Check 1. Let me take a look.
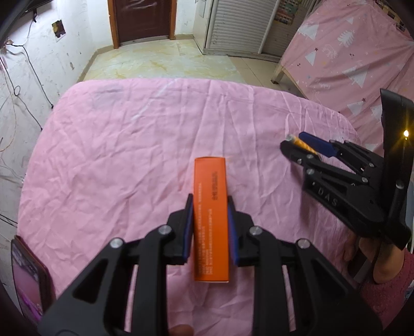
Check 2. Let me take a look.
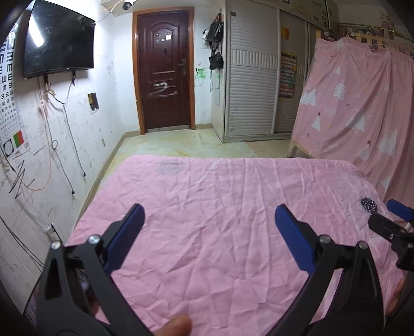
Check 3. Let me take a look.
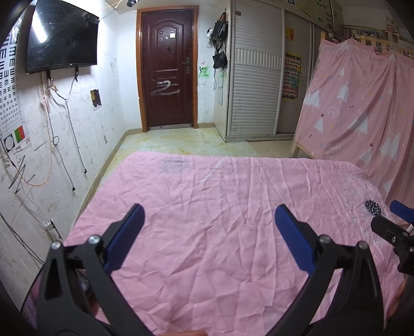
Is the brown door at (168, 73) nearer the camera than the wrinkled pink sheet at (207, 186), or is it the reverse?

The wrinkled pink sheet.

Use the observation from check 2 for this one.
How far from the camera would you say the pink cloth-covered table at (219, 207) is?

Approximately 21.5 cm.

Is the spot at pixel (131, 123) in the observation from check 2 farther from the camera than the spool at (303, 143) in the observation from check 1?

Yes.

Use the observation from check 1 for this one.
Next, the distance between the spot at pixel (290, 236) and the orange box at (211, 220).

Approximately 9.6 cm.

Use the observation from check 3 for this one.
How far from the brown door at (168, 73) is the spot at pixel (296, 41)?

Approximately 194.9 cm.

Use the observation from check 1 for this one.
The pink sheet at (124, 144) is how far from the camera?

Approximately 14.8 cm.

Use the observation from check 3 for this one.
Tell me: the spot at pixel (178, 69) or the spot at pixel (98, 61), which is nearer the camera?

The spot at pixel (98, 61).

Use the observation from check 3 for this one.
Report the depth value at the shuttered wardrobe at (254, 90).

Approximately 178.5 cm.

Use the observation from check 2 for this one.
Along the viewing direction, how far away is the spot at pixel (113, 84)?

Approximately 172.9 cm.

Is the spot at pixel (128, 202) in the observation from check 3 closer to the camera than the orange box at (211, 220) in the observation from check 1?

No.

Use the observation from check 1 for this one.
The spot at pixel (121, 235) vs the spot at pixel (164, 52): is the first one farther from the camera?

No.

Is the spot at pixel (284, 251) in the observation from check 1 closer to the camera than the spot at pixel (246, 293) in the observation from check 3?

Yes.

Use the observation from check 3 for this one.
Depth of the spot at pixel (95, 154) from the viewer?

Approximately 128.9 cm.

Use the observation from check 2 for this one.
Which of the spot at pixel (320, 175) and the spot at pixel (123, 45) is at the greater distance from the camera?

The spot at pixel (123, 45).

